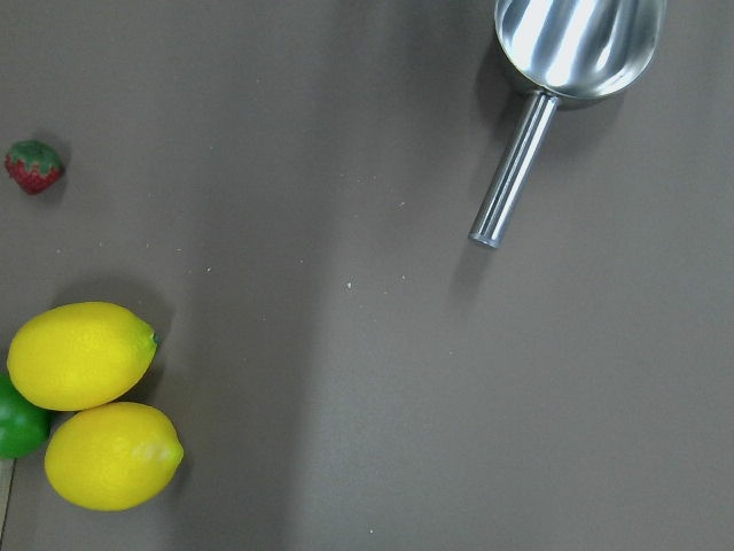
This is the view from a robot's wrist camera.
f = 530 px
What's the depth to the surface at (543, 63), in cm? The depth is 31.5 centimetres.
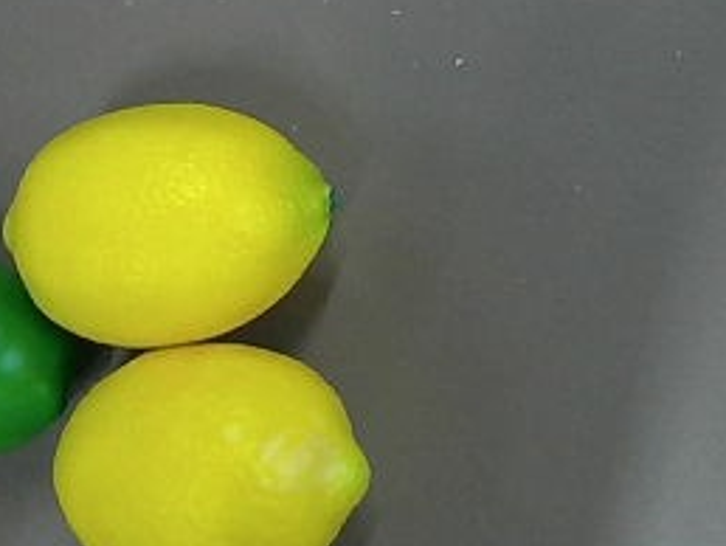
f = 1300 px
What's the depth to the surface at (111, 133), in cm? The depth is 35.3 centimetres.
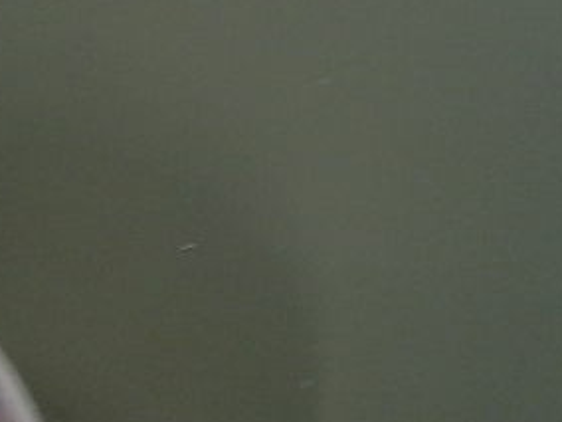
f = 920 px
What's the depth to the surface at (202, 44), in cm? The depth is 33.7 centimetres.
